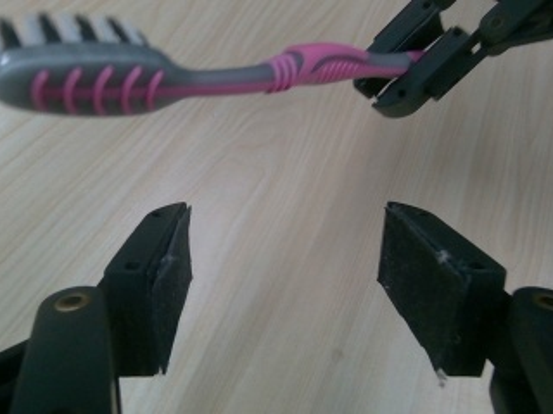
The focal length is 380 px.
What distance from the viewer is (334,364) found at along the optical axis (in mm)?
190

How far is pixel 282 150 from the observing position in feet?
0.805

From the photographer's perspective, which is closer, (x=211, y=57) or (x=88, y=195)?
(x=88, y=195)

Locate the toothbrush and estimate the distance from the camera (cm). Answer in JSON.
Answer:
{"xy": [140, 78], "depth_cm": 6.7}

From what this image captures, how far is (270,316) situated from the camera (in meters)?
0.194

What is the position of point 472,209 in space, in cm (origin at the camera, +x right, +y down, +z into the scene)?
(13.0, 0.2, 25.9)

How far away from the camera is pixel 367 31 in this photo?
328 mm

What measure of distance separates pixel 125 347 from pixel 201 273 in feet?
0.410

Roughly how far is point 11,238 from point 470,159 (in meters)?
0.298

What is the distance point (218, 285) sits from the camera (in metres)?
0.195

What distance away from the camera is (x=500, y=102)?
1.058 feet

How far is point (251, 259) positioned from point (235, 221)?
0.024 metres

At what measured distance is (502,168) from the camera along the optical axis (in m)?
0.286

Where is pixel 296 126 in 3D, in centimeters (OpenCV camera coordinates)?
(1.3, -5.5, 25.8)

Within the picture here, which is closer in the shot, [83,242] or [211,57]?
[83,242]

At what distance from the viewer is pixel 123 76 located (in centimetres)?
6.5

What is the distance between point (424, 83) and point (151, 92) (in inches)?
4.56

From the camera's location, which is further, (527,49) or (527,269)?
(527,49)
